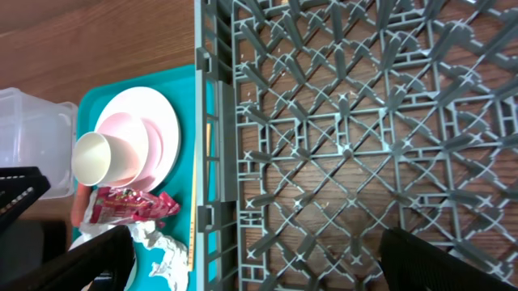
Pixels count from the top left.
**Question:** Tell me if the fingertips are on the left or right side of the teal tray seen at <173, 82> as seen in the image.
**Answer:** right

**Question:** With respect to the picture, does the teal tray seen at <173, 82> head down or up to reach the shiny red snack wrapper?
**Answer:** down

**Question:** left or right: the shiny red snack wrapper position relative to gripper in the image?
**Answer:** left

**Question:** Does a 200 mm forward stroke of the gripper carry the fingertips past the teal tray seen at <173, 82>?
**Answer:** Nope.

